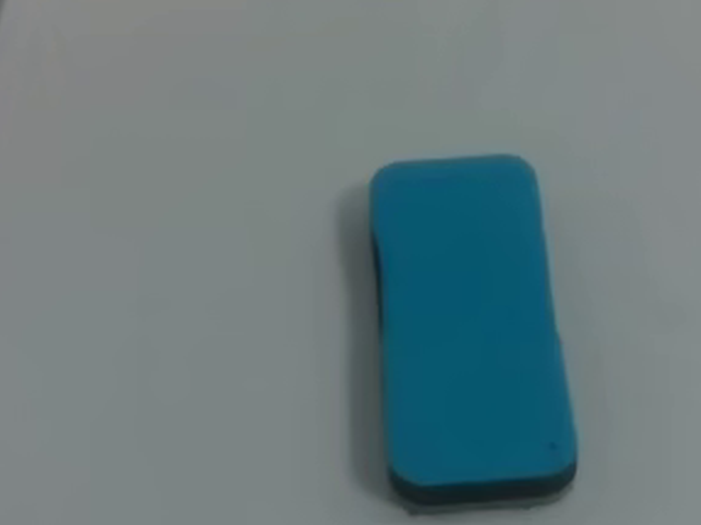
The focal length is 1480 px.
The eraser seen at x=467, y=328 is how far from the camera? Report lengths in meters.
0.357 meters.
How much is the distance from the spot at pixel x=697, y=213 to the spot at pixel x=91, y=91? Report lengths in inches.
6.6 inches
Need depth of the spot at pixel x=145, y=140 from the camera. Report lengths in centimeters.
I'd estimate 40.8 centimeters.
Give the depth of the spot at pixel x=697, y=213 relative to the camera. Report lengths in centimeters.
The spot at pixel x=697, y=213 sits about 38.5 centimeters away.
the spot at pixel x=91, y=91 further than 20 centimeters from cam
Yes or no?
Yes.
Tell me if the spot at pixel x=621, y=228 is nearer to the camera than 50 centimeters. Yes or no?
Yes.
